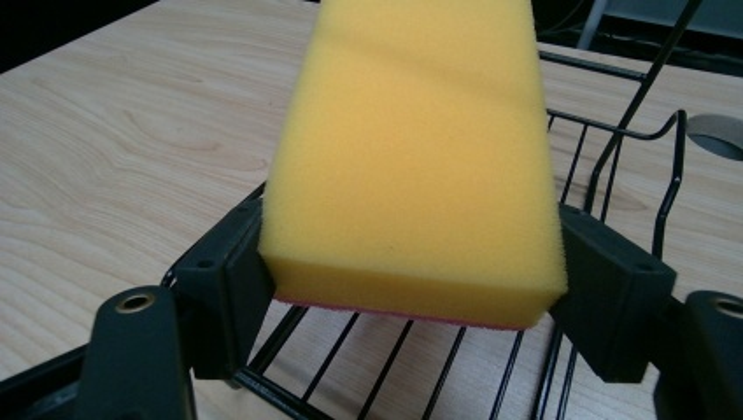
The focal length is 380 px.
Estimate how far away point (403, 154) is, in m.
0.086
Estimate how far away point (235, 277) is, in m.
0.069
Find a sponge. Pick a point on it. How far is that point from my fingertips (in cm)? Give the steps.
Where the fingertips would meet: at (401, 231), depth ≈ 11.2 cm
Sponge: at (410, 231), depth ≈ 7.8 cm
Ahead = object depth - fingertip depth = 7.8 - 11.2 = -3.4 cm
Right of the fingertips ≈ -0.1 cm
Down from the fingertips ≈ -0.2 cm
Straight-line distance = √(ahead² + right² + down²) = √((-3.4)² + (-0.1)² + (-0.2)²) = 3.4 cm
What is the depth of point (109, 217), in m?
0.218
